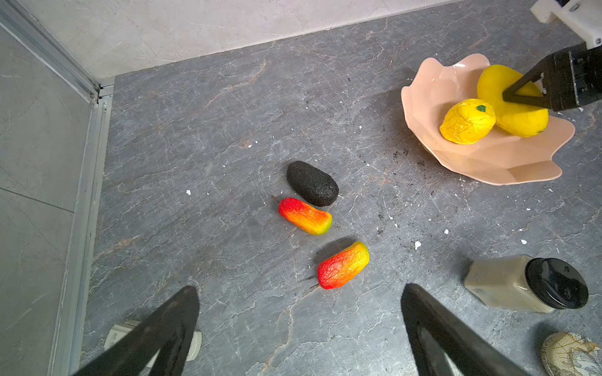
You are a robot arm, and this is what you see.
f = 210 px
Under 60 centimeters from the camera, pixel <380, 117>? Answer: Yep
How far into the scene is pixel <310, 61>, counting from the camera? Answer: 49.5 centimeters
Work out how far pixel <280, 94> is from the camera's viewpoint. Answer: 45.3 centimeters
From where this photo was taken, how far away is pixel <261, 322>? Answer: 28.4 centimeters
